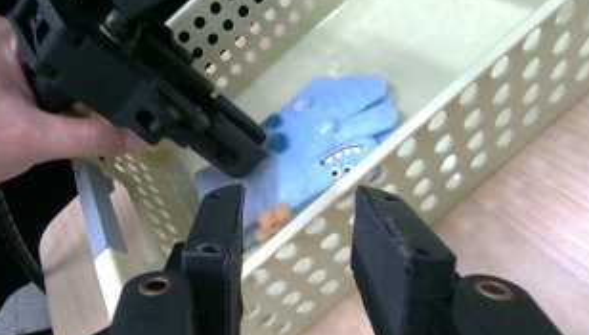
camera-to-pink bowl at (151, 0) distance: No pink bowl in this image.
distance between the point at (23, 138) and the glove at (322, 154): 154 millimeters.
